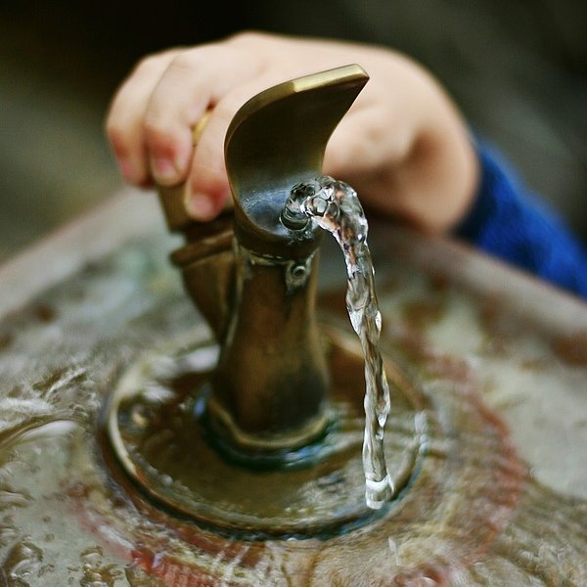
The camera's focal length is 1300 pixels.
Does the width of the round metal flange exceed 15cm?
No.
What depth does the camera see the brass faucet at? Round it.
I'd say 34cm.
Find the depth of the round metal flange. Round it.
Roughly 35cm from the viewpoint.
